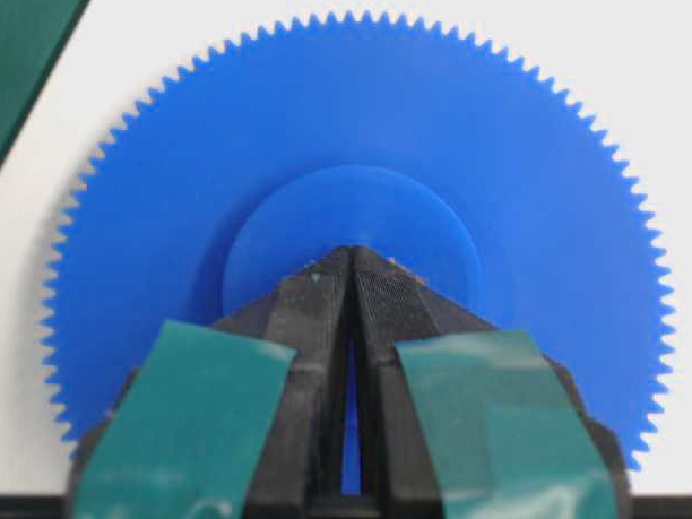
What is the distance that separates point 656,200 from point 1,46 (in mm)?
174

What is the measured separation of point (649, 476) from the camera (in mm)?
192

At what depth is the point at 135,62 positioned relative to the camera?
0.189 m

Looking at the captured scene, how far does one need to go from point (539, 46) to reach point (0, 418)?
17.2 centimetres

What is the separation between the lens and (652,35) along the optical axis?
0.612 feet

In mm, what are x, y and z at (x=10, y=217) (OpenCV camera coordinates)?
(-88, -11, 187)

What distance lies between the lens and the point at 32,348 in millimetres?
187

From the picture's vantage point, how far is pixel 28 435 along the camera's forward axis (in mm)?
186

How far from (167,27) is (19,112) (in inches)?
1.79

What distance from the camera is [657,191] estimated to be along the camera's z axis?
7.40 inches

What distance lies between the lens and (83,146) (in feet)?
0.615

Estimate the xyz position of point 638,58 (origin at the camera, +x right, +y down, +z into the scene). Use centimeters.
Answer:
(7.5, -5.2, 18.6)

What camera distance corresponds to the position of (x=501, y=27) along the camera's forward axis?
189 millimetres

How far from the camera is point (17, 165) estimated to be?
0.616 ft

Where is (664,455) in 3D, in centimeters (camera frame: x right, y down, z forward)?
(8.4, 5.1, 19.1)

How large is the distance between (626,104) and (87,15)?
0.143 meters

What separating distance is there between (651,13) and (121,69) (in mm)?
140

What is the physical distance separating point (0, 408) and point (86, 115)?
0.263 ft
